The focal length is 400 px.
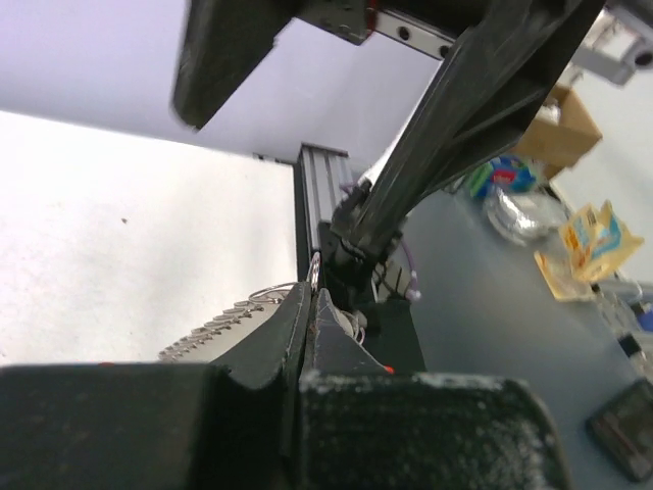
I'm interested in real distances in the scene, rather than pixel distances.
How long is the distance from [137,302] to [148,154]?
27.8 centimetres

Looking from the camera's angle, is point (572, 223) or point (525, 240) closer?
point (572, 223)

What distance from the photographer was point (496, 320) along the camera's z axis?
1.973ft

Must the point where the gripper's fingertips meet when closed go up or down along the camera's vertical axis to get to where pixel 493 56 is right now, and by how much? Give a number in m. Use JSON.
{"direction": "up", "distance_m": 0.069}

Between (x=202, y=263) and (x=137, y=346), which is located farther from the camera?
(x=202, y=263)

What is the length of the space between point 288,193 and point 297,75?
19.4cm

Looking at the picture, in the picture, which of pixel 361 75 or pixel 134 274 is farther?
pixel 361 75

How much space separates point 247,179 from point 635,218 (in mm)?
2270

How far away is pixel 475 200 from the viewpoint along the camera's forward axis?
815 mm

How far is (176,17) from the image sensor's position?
57.3 cm

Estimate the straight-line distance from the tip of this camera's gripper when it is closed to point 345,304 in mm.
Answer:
385

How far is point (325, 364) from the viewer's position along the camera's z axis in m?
0.08

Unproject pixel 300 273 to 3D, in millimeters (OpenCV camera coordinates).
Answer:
(-33, 32, 555)

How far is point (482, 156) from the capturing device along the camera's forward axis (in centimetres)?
13.9

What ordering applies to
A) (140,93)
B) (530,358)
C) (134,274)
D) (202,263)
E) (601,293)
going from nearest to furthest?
(134,274) < (202,263) < (530,358) < (140,93) < (601,293)

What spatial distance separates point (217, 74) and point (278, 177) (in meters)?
0.54

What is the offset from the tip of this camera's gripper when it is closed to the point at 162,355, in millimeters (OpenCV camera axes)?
(-162, 93, 264)

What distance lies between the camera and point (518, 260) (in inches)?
28.35

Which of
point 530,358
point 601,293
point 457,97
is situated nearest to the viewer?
point 457,97

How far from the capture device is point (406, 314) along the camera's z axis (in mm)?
557

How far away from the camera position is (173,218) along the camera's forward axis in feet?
1.80

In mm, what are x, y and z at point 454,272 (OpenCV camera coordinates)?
(211, 36, 649)

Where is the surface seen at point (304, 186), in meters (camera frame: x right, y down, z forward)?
(-0.034, -0.109, 0.692)

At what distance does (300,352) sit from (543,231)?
75.1cm

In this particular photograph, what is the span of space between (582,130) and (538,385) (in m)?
0.58

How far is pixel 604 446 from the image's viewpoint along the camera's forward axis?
0.50 m

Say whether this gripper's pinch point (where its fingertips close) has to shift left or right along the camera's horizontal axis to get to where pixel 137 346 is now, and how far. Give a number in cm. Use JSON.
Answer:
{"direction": "left", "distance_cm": 19.0}
